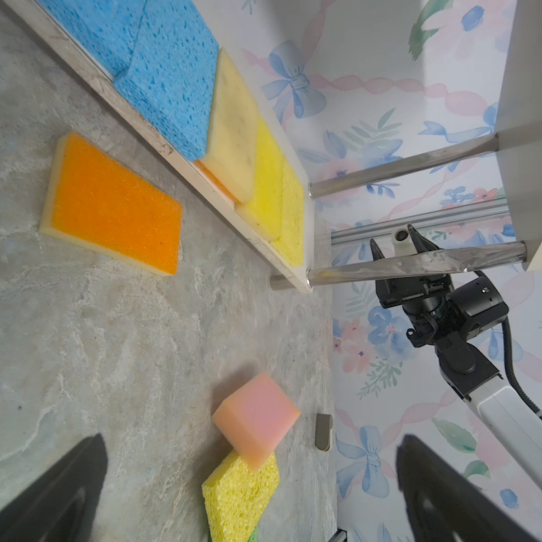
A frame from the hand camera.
Seen from the camera, does reaching the orange sponge @ [108, 211] from its left put the hand between the yellow sponge @ [262, 211] and the orange sponge @ [108, 211]? Answer: No
Numbering the items starting from the image's right edge, which gets number 1, the yellow sponge @ [262, 211] or the orange sponge @ [108, 211]? Answer: The yellow sponge
